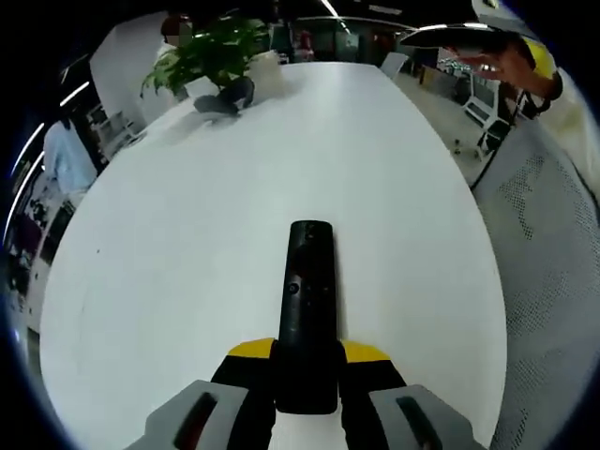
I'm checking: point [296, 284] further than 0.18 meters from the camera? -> no
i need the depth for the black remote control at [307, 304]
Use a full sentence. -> In camera coordinates, the black remote control at [307, 304] has a depth of 0.117 meters.
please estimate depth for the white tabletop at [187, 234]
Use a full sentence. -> From the lens, the white tabletop at [187, 234] is about 0.200 meters away.
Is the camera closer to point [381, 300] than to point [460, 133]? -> yes
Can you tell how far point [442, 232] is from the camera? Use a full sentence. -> From the lens, point [442, 232] is about 0.176 meters away.
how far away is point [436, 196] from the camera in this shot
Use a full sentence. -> The range from the camera to point [436, 196] is 0.203 meters.
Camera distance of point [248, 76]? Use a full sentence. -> From the lens, point [248, 76] is about 0.372 meters away.
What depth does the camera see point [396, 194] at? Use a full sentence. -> From where the picture was taken, point [396, 194] is about 0.208 meters away.
